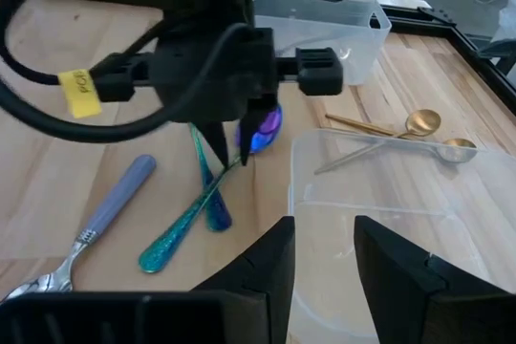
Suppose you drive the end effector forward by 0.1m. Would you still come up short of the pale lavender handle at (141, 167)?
Yes.
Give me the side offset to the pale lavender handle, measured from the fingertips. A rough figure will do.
0.15m to the left.
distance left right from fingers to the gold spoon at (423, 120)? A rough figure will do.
0.14m to the right.
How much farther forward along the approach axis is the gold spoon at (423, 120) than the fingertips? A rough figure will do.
0.28m.
